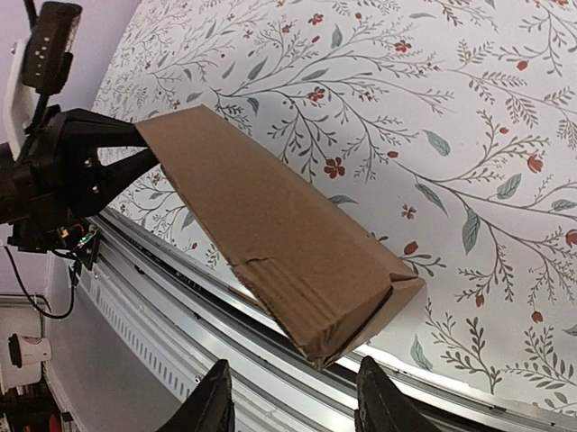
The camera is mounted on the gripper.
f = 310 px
[INFO] distant one of point (51,376), point (224,151): point (51,376)
[INFO] distant one of point (424,148), point (79,376): point (79,376)
[INFO] distant one of point (151,416), point (226,123): point (151,416)
[INFO] lens-to-point (455,259) distance: 7.3 in
[INFO] 3D distance between point (51,376) and point (224,151): 34.2 in
